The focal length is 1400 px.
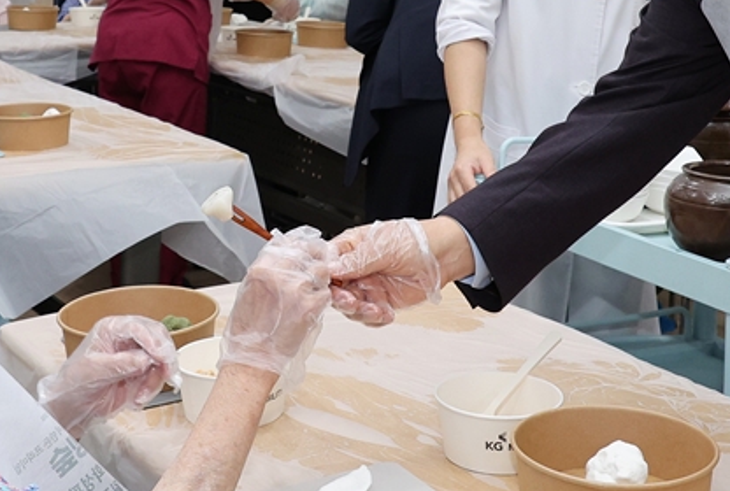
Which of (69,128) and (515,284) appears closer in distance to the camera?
(515,284)

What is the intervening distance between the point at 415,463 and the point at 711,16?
1.83 ft

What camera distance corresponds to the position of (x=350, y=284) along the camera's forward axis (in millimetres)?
1498

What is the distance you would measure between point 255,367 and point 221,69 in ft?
11.4

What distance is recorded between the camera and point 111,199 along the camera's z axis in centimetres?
295

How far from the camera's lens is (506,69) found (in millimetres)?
2702

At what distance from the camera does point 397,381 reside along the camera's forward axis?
166 centimetres

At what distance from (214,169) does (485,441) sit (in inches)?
69.2

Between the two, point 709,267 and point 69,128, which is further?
point 69,128

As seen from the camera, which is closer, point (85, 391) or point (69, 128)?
point (85, 391)

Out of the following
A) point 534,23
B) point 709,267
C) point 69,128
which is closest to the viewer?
point 709,267

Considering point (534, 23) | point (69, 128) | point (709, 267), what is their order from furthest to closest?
point (69, 128) > point (534, 23) > point (709, 267)

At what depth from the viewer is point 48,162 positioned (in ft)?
9.82

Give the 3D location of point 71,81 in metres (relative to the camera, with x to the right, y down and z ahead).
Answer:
(-1.07, -0.60, 5.16)

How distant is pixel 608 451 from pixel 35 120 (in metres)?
2.07

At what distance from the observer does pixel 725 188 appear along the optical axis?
1.89 m

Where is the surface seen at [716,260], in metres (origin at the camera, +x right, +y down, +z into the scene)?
(0.48, 0.02, 1.92)

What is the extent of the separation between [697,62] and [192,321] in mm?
691

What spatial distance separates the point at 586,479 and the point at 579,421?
5.6 inches

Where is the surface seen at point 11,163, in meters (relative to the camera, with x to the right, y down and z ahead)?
(-0.74, -0.17, 2.99)

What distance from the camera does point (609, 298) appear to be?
2787 mm

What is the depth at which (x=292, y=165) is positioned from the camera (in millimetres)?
4753

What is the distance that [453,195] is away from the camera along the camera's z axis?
2.46 metres
